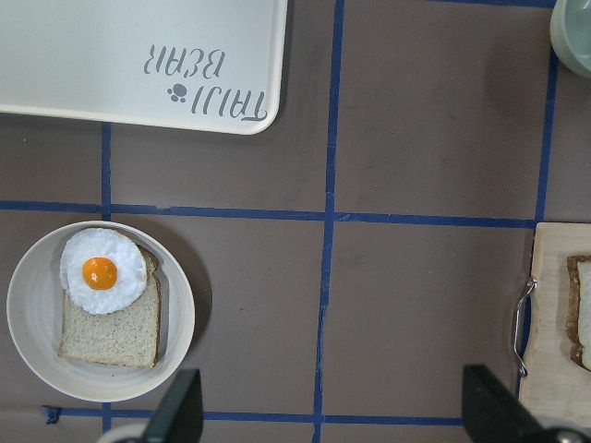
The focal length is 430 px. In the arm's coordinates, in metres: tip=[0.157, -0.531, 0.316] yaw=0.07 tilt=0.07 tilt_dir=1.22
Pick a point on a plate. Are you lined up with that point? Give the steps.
Plate: pixel (31, 313)
Where the gripper would land: (301, 259)
Error right in the picture ≈ -0.295 m
Error up in the picture ≈ -0.049 m
Picture right, in the arm's axes = (cos(yaw), sin(yaw)) = (cos(0.07), sin(0.07)) = (0.998, 0.070)
Picture up, in the arm's axes = (-sin(yaw), cos(yaw)) = (-0.070, 0.998)
Move = error right · picture right + error up · picture up = -0.295 · (0.998, 0.070) + (-0.049) · (-0.070, 0.998) = (-0.291, -0.070) m
New position = tip + move = (0.157, -0.531) + (-0.291, -0.070) = (-0.134, -0.601) m
Length of the move = √((-0.291)² + (-0.070)²) = 0.299 m
Lined up (within 0.02 m)? 0.299 ≥ 0.02, so no
